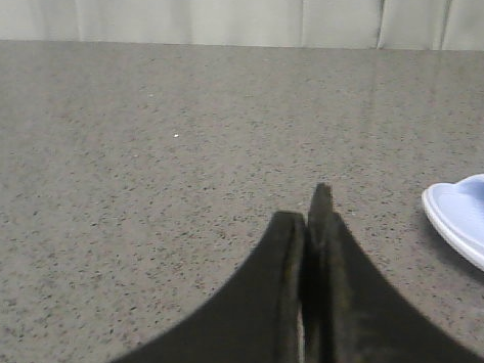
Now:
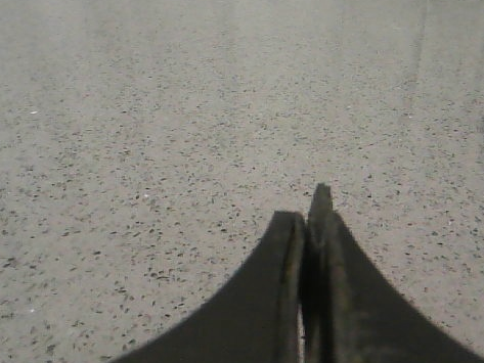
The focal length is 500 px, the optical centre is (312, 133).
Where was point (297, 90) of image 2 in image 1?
[252, 185]
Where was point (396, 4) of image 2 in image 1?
[347, 58]
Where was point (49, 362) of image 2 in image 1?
out of view
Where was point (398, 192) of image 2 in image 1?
hidden
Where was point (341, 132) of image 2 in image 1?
hidden
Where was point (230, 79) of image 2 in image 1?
[190, 173]
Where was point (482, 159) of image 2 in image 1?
[412, 264]
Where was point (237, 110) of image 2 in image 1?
[197, 216]
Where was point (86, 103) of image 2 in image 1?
[56, 217]
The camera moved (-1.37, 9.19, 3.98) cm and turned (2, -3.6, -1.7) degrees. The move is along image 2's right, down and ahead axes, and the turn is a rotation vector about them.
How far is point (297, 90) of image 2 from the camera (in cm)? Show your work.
In image 1: (252, 185)
Lens distortion: small
Corrected for the turn = (252, 185) rotated by (-2, 3.6, 1.7) degrees = (282, 201)
Disparity in y = 201 - 90 = 111 px
Pixels from centre = 201 - 133 = 68 px
Depth = (focal length · move down - pixels from centre · move ahead) / disparity = (500 · 9.19 - 68 · 3.98) / 111 = (4595 - 270.64) / 111 = 4324.36 / 111 = 39.0 cm
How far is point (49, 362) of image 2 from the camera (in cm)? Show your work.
In image 1: out of view, so can't triangulate
Depth by eye ≈ 17.1 cm
